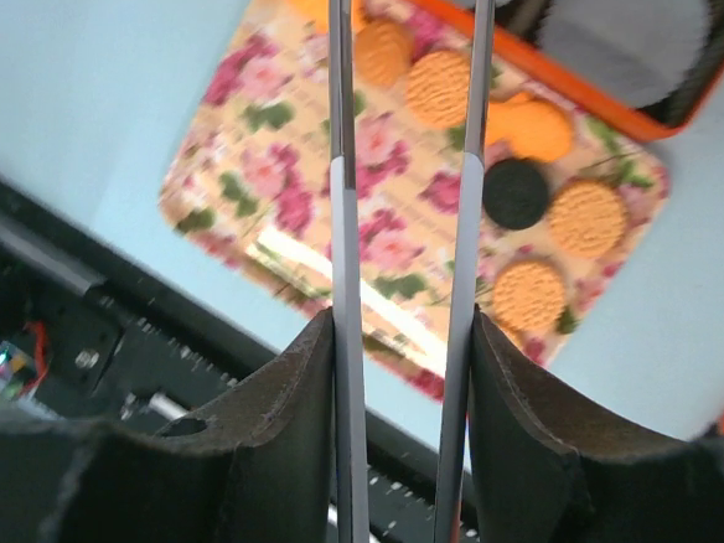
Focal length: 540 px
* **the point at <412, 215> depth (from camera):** 0.36 metres
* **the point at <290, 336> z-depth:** 0.41 metres
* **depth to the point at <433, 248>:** 0.36 metres
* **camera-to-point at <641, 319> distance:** 0.34 metres
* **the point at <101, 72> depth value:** 0.41 metres
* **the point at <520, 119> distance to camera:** 0.32 metres
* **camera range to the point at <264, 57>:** 0.37 metres
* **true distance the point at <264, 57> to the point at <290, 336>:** 0.20 metres
